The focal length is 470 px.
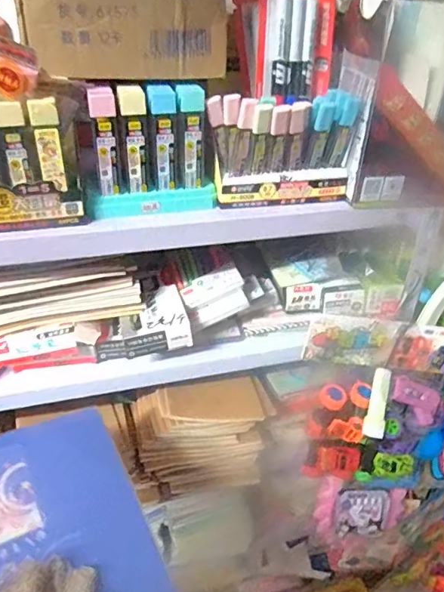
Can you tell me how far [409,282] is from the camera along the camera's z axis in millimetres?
630

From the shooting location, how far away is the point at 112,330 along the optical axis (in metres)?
0.624

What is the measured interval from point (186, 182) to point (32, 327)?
258 millimetres

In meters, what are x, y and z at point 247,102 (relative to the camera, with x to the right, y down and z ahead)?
(0.025, -0.193, 0.461)

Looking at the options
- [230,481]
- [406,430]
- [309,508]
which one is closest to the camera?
[406,430]

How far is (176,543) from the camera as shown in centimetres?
85.8

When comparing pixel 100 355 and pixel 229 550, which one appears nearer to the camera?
pixel 100 355

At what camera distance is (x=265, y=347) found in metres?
0.668

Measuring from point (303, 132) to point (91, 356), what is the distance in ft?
1.225

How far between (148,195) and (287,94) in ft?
0.643

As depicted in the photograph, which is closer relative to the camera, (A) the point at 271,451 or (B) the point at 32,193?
(B) the point at 32,193

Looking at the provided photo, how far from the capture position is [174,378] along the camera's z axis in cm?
65.5

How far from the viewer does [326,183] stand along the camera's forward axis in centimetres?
54.5

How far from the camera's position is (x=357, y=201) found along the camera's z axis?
0.543 metres

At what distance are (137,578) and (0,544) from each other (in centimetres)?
13.7

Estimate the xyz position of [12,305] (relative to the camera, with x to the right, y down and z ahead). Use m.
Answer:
(-0.246, 0.011, 0.545)

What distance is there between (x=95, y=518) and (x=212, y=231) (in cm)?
32.9

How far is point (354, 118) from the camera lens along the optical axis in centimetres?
50.0

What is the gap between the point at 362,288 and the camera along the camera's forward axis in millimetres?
638

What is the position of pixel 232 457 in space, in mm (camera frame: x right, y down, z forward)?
(16, 245, 720)

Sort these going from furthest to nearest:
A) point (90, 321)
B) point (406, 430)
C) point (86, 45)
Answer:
1. point (406, 430)
2. point (90, 321)
3. point (86, 45)

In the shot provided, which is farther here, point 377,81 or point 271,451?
point 271,451

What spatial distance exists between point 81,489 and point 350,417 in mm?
367
